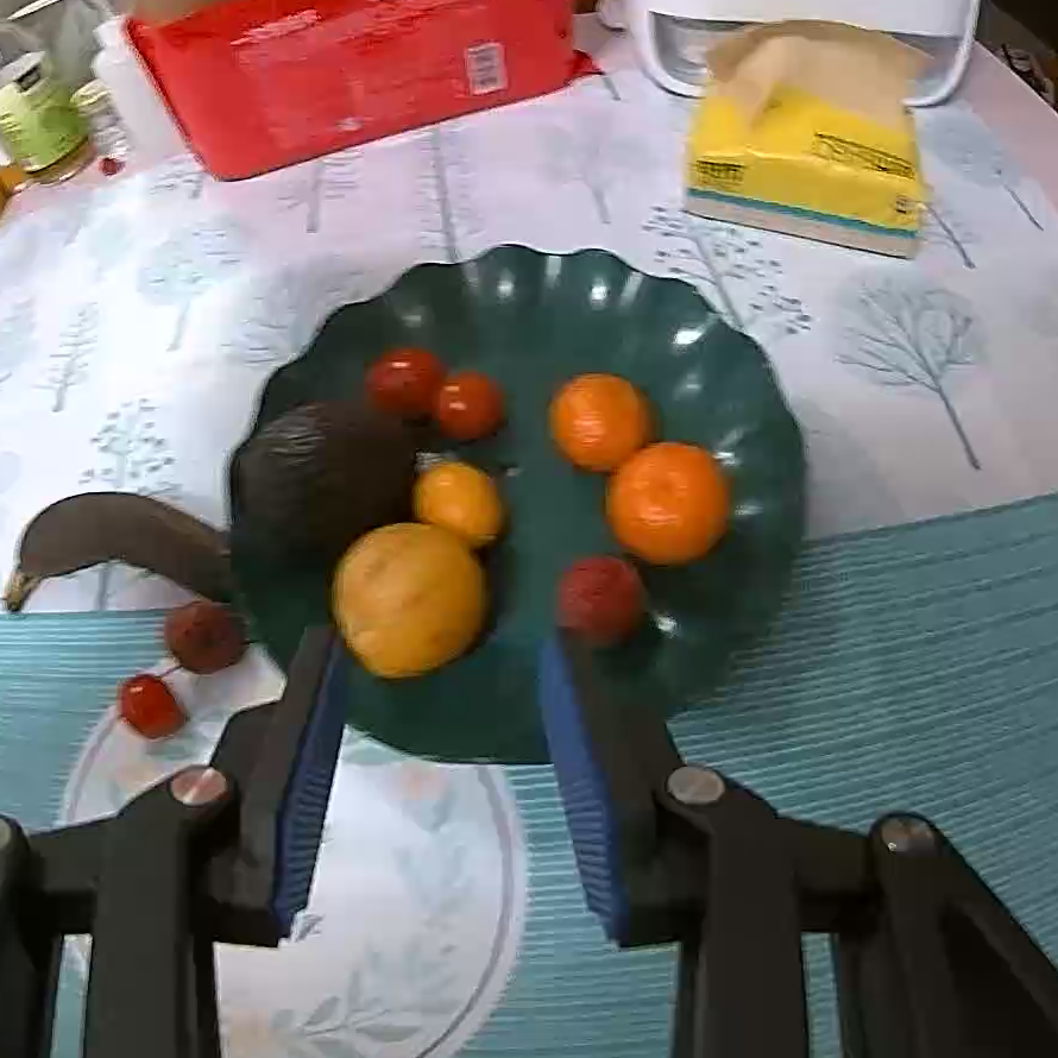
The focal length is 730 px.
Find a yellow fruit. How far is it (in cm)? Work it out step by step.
Location: (410, 586)
Edges: (376, 531), (442, 663)
Apparent size = √((442 - 376)² + (663 - 531)²) = 148 px
Physical size ≈ 5.1 cm
Depth = focal length · physical size / apparent size = 730 · 5.1 / 148 = 25.2 cm
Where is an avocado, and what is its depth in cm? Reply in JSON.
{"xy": [323, 473], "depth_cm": 27.0}
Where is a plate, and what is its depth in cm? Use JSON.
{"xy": [529, 319], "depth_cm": 34.5}
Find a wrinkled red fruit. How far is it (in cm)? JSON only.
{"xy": [205, 635], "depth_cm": 27.6}
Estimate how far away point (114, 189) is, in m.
0.54
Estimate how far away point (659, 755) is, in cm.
8.6
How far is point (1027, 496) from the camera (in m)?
0.25
